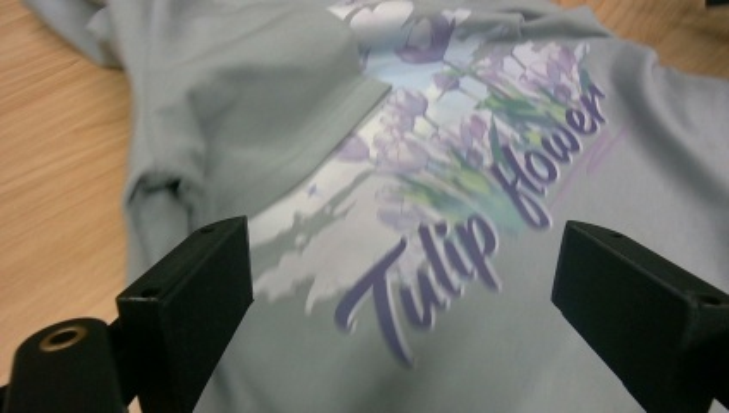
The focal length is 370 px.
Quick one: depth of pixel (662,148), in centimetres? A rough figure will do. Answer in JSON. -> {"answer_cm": 20}
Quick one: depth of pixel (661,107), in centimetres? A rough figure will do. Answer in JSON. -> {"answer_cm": 21}
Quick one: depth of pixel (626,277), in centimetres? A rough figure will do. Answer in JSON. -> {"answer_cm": 7}
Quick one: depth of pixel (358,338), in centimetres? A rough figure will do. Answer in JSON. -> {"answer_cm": 14}
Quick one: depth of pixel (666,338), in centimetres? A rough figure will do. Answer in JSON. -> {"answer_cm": 6}
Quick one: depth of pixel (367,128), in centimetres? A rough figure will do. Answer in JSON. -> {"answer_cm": 20}
